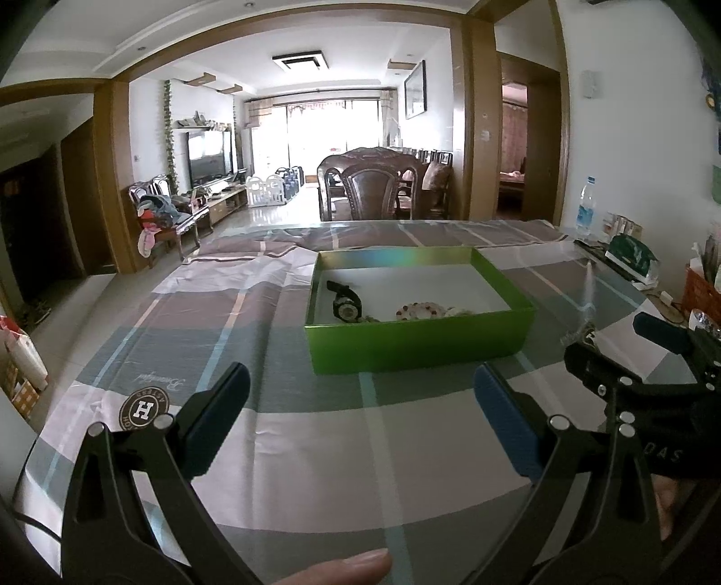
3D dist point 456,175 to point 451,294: 231.3 cm.
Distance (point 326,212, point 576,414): 112.0 cm.
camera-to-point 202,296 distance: 47.4 cm.
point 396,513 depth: 16.7 cm.
